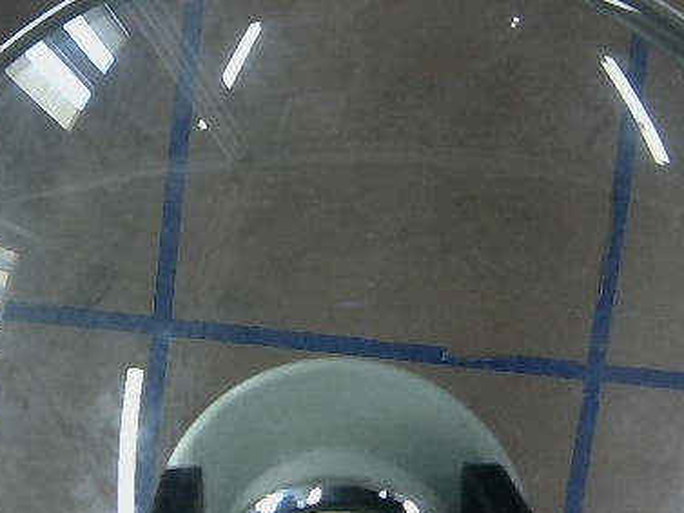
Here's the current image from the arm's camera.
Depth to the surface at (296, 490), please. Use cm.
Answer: The surface at (296, 490) sits about 15 centimetres away.
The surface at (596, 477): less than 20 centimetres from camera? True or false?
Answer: false
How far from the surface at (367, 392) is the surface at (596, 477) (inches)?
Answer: Roughly 13 inches in a straight line.
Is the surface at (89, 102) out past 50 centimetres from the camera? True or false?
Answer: false
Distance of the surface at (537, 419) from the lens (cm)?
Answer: 48 centimetres from the camera.
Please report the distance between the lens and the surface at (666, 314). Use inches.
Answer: Maybe 17 inches.
